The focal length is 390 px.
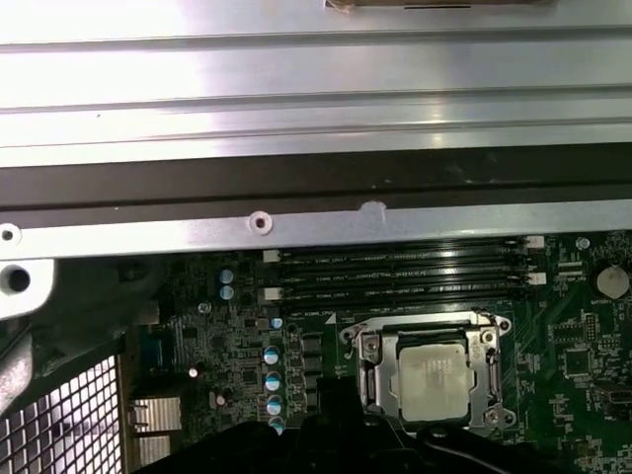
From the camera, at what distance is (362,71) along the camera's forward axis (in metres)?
0.253

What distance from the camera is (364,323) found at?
228 mm

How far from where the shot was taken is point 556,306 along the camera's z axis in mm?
235

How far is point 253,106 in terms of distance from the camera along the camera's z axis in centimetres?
25.0

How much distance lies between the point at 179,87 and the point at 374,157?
0.690ft

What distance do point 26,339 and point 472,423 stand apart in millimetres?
224

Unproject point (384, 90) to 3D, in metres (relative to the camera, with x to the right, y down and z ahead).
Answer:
(0.046, -0.098, 0.254)

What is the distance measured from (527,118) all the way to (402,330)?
6.53 inches

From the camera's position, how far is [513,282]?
228mm

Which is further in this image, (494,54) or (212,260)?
(494,54)

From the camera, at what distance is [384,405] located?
0.223 meters

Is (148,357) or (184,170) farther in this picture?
(148,357)

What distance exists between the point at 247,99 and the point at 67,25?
121 millimetres

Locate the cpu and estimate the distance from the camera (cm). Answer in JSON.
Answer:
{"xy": [434, 381], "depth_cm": 22.3}

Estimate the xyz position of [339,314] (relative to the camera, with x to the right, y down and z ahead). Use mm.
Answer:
(15, 43, 229)

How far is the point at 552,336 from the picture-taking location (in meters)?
0.235

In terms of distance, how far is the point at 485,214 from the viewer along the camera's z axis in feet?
0.264
